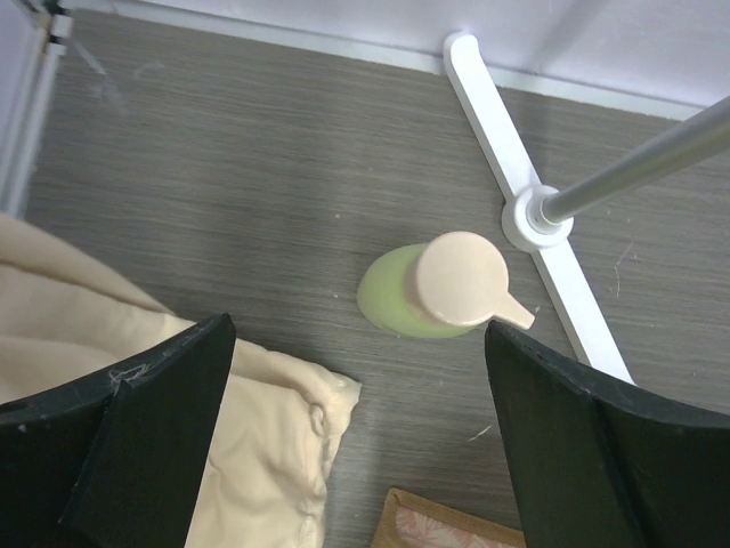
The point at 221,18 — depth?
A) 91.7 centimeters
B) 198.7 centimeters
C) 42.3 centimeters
C
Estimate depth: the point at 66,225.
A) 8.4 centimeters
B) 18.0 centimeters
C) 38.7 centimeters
C
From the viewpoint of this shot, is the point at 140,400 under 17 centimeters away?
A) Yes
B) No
A
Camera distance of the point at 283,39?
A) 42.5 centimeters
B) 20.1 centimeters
A
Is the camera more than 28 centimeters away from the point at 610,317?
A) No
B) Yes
B
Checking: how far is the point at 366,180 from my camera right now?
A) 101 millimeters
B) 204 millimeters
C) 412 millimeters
C
